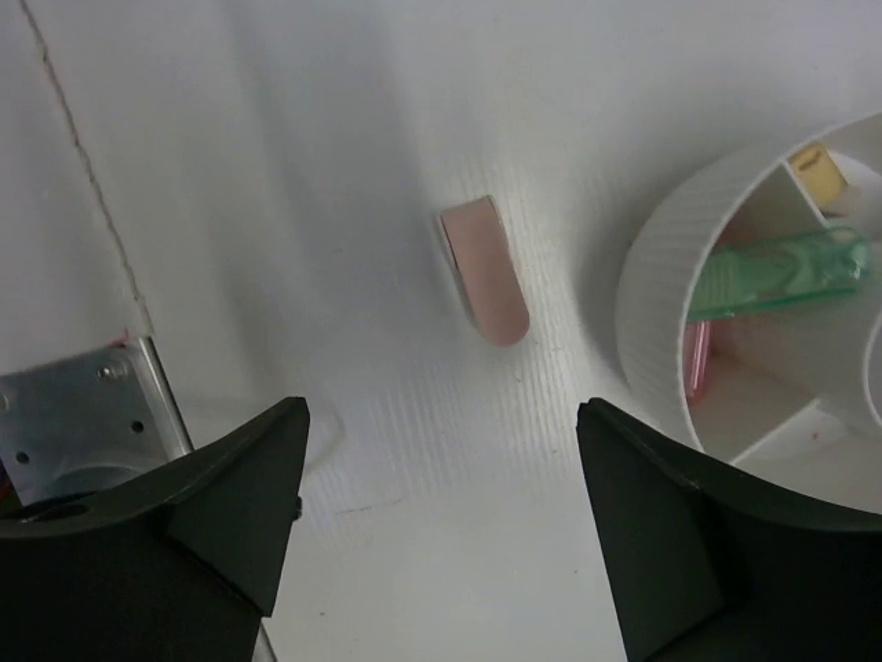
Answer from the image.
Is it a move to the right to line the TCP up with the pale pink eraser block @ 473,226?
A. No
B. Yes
B
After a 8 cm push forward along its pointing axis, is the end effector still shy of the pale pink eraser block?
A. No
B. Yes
B
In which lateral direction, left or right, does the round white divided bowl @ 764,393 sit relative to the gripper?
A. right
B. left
A
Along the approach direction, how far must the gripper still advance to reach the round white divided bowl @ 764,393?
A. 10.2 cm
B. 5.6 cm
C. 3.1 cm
C
